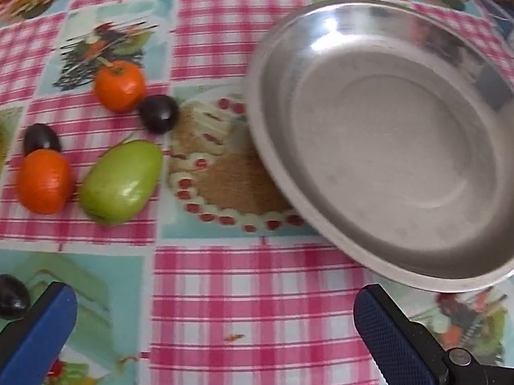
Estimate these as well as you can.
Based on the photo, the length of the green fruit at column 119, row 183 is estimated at 0.053m.
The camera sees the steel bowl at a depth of 0.208m.
